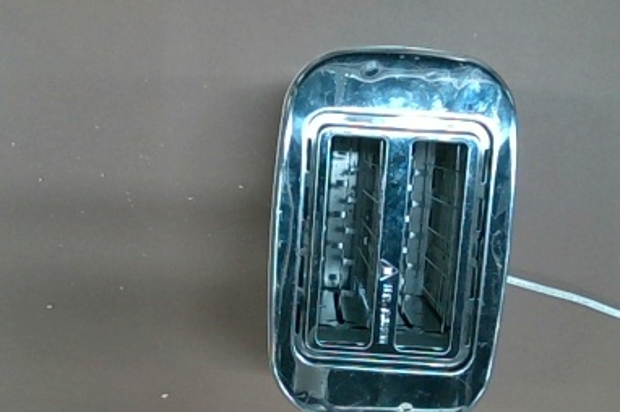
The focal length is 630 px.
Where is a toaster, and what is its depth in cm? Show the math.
Pixel: (396, 253)
Opposite edges: (272, 225), (508, 249)
Apparent size = sqrt((508 - 272)^2 + (249 - 225)^2) = 237 px
Physical size ≈ 15.5 cm
Distance from the camera = focal length * physical size / apparent size = 630 * 15.5 / 237 = 41.2 cm
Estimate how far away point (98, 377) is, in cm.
61.2
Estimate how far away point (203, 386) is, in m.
0.610
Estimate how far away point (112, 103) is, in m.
0.582
